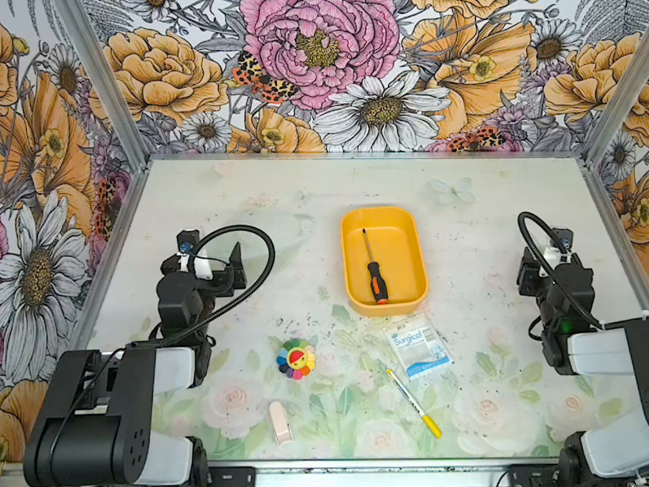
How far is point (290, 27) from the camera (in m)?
1.007
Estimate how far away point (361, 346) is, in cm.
91.6
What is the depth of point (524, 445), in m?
0.807
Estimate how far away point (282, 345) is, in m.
0.903
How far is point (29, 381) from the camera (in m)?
0.841
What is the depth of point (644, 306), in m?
0.995
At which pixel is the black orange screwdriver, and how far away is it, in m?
(378, 287), 0.959 m
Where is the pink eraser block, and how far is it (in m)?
(277, 412), 0.805 m
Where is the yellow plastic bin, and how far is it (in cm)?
(395, 237), 107.6 cm
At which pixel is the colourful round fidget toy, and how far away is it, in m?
(295, 359), 0.881 m
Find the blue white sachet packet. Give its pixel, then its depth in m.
(420, 352), 0.905 m
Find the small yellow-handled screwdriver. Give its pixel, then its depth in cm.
(431, 427), 81.8 cm
